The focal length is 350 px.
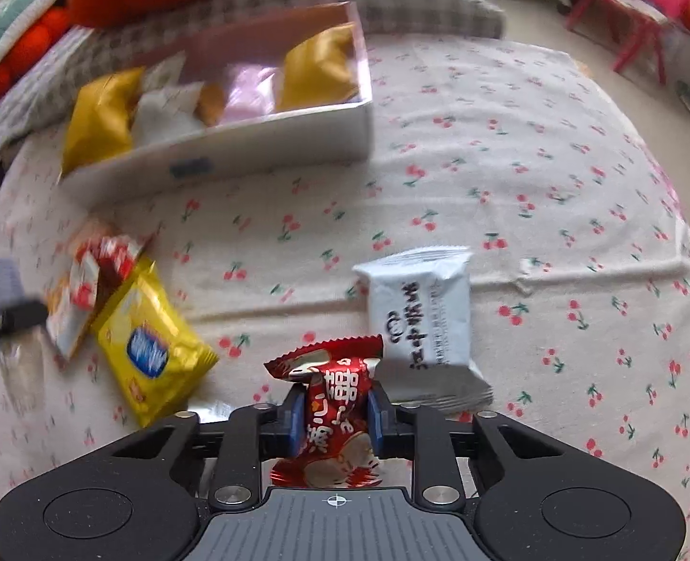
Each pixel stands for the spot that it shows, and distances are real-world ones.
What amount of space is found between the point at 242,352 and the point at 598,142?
0.304 m

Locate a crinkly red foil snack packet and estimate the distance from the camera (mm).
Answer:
[332, 404], 111 mm

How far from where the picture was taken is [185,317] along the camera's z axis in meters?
0.184

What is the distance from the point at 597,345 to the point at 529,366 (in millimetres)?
46

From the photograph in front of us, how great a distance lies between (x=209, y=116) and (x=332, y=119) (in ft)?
0.324

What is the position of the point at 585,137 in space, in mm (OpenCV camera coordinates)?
(195, -120, 223)

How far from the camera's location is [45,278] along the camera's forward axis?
21.9 centimetres

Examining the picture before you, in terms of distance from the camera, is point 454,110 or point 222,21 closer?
point 454,110

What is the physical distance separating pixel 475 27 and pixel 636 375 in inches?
14.09

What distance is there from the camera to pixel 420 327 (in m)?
0.155

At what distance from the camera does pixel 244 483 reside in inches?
2.28

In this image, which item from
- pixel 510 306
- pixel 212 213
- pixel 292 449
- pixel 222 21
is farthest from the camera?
pixel 222 21

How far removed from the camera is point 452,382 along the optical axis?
0.147 m

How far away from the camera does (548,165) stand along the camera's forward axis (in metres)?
0.210

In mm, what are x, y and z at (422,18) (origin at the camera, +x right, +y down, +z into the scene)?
(80, -273, 290)

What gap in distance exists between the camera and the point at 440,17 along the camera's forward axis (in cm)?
28.8

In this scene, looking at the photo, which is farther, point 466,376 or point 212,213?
point 212,213

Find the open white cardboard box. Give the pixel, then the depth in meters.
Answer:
(223, 137), 0.193 meters

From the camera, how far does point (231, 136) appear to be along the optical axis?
0.193 meters
